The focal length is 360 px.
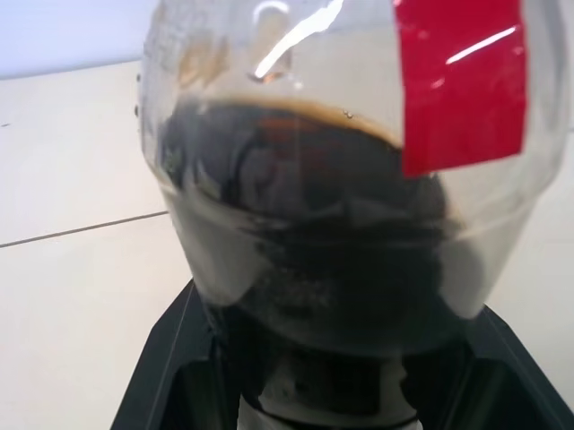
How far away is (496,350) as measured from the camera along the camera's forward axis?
0.065m

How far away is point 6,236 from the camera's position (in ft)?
0.614

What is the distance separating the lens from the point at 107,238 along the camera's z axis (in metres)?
0.179

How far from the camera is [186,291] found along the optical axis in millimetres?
82

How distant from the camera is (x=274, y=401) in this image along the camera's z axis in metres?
0.066
